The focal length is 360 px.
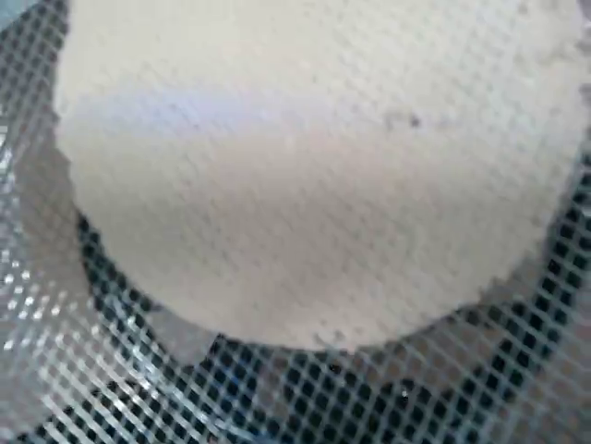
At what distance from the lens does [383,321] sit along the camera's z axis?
0.165 feet

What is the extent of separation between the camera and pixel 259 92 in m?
0.06

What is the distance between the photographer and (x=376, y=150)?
0.05m

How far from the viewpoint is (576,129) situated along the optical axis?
50 mm

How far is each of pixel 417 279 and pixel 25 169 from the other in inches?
2.59

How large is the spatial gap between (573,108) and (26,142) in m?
0.09

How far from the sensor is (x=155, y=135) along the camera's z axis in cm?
5.6

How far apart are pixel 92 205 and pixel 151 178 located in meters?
0.01

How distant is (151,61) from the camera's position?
0.189 ft

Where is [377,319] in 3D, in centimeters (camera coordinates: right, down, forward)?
(1.1, 1.3, 5.0)

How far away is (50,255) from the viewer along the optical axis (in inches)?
2.32

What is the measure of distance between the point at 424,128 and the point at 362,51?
0.050ft

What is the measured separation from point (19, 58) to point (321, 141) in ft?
0.18

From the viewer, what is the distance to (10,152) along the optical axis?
2.37 inches

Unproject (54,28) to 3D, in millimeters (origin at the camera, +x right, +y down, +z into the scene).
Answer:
(-42, -34, 61)

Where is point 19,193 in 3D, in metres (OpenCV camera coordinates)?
(-0.047, -0.005, 0.060)

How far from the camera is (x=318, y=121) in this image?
0.177ft
